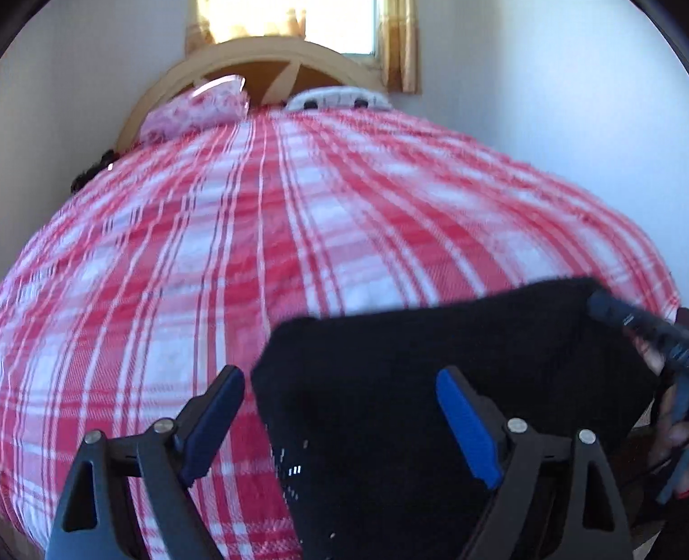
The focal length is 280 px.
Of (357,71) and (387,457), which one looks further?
(357,71)

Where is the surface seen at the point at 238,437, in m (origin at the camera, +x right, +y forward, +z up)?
(-0.063, 0.136, -0.093)

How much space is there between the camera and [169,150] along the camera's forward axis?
780 mm

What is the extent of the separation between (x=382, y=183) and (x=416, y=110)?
177.3 cm

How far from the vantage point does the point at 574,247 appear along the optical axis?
0.241 meters

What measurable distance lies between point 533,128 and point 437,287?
5.972 ft

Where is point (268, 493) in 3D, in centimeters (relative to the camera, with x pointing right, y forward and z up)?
(-4.1, 11.3, -11.6)

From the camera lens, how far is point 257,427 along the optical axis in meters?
0.143

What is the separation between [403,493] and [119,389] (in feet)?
0.656

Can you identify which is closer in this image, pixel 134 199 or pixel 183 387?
pixel 183 387

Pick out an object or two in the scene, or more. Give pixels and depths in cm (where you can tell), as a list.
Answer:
- red plaid bed (301,239): 26.8 cm
- black pants (433,368)

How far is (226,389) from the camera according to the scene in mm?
88

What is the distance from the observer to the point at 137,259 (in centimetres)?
26.8

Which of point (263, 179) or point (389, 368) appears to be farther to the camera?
point (263, 179)

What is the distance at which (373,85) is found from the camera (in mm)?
1509

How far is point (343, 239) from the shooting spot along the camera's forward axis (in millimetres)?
253

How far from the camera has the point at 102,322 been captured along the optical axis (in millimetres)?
189
